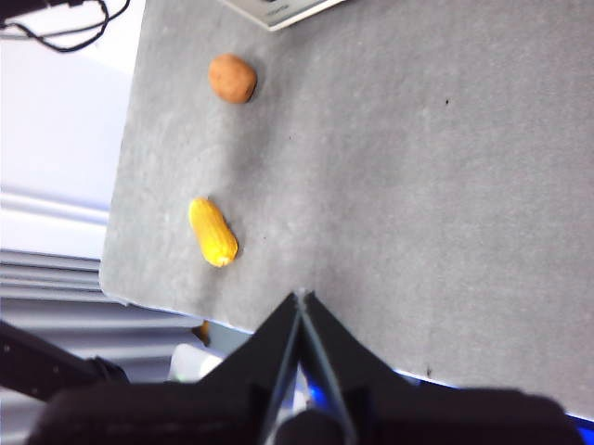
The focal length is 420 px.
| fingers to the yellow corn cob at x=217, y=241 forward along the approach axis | 40.2 cm |
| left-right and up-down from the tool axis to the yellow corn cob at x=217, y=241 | Left 11.6 cm; down 15.8 cm |
